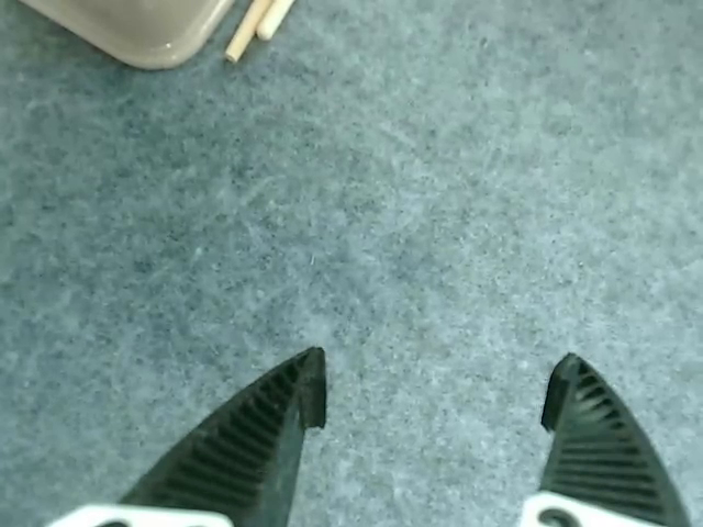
Input: In the actual world, the spot at pixel [662, 423] is how far from the leaning chopsticks at [260, 19]?
Output: 0.196 m
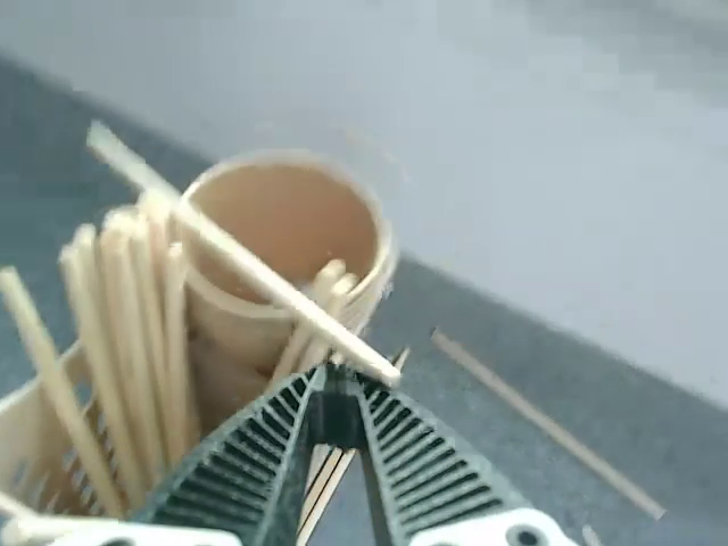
Input: In the actual world, the spot at pixel [454, 313] is how far from the loose chopstick at [535, 415]?
Output: 0.100 m
